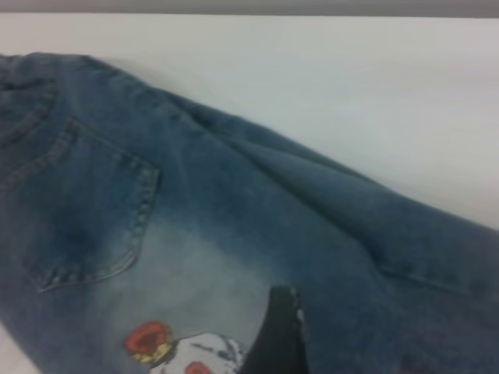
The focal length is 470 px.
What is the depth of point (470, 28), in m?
0.32
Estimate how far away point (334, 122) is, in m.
0.33
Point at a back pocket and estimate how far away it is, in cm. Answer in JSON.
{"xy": [76, 206], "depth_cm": 31.8}
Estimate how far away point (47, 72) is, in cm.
37.7
